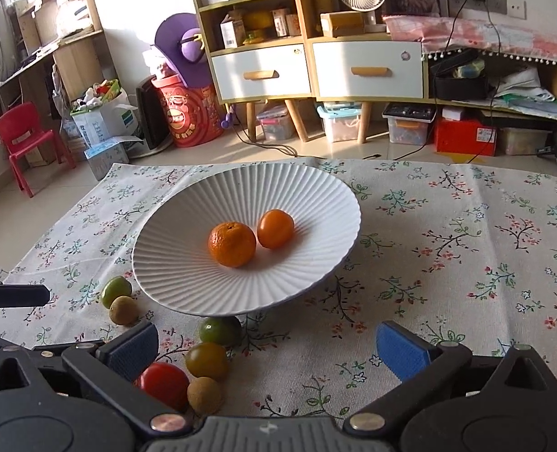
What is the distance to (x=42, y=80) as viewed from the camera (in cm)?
155.1

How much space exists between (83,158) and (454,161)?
1.814 m

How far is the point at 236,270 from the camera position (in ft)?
0.987

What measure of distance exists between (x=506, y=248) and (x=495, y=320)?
0.089m

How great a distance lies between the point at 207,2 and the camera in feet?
3.333

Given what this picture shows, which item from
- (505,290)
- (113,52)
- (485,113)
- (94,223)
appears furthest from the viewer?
(113,52)

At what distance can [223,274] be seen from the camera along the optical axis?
0.969ft

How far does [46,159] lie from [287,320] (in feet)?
7.500

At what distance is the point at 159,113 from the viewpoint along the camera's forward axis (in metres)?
1.396

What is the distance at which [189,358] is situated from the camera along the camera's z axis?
0.218m

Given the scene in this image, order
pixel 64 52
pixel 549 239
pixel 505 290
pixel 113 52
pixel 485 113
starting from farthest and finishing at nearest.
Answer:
pixel 113 52 > pixel 64 52 > pixel 485 113 > pixel 549 239 > pixel 505 290

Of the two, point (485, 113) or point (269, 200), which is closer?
point (269, 200)

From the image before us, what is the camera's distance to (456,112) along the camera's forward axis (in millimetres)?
983

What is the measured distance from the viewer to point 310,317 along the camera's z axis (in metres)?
0.249

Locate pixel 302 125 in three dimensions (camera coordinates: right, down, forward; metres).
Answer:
(0.094, -0.382, 1.246)

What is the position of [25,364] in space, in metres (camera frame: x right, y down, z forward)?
(-0.064, 0.034, 0.062)

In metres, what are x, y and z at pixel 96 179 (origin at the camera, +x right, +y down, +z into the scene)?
(-0.828, -0.223, 1.380)

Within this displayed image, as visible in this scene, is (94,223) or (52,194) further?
(52,194)

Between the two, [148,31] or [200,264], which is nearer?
[200,264]

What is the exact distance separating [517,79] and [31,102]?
237.6 cm

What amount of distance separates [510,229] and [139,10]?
1.765m

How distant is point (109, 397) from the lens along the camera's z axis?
5.8 cm

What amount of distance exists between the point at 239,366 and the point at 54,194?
1.624 m
